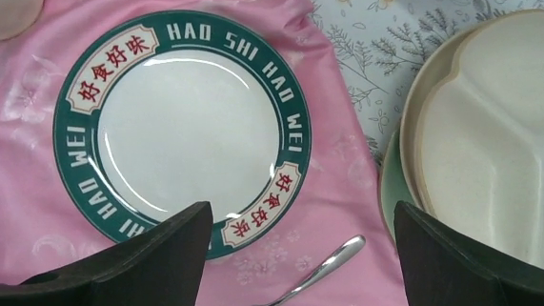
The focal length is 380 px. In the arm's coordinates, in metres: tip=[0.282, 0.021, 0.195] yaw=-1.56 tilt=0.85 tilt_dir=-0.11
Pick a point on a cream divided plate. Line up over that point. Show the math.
Cream divided plate: pixel (513, 161)
Going straight down, the gripper lands at: (277, 178)
Offset right in the image ≈ 0.175 m
Offset up in the image ≈ 0.015 m
Image right, in the arm's axes = (cos(yaw), sin(yaw)) = (cos(-1.56), sin(-1.56)) = (0.011, -1.000)
Image up, in the arm's axes = (-sin(yaw), cos(yaw)) = (1.000, 0.011)
Move = offset right * image right + offset up * image up = 0.175 * (0.011, -1.000) + 0.015 * (1.000, 0.011) = (0.017, -0.175) m
New position = tip + move = (0.282, 0.021) + (0.017, -0.175) = (0.299, -0.154) m
Distance to move = sqrt(0.017^2 + (-0.175)^2) = 0.176 m
Lined up already (within 0.02 m)? 0.176 >= 0.02, so no
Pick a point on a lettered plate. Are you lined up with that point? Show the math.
Lettered plate: pixel (181, 110)
Going straight down, the gripper lands at: (277, 178)
Offset right in the image ≈ -0.079 m
Offset up in the image ≈ 0.058 m
Image right, in the arm's axes = (cos(yaw), sin(yaw)) = (cos(-1.56), sin(-1.56)) = (0.011, -1.000)
Image up, in the arm's axes = (-sin(yaw), cos(yaw)) = (1.000, 0.011)
Move = offset right * image right + offset up * image up = -0.079 * (0.011, -1.000) + 0.058 * (1.000, 0.011) = (0.057, 0.080) m
New position = tip + move = (0.282, 0.021) + (0.057, 0.080) = (0.339, 0.101) m
Distance to move = sqrt(0.057^2 + 0.080^2) = 0.098 m
Lined up (within 0.02 m)? 0.098 >= 0.02, so no
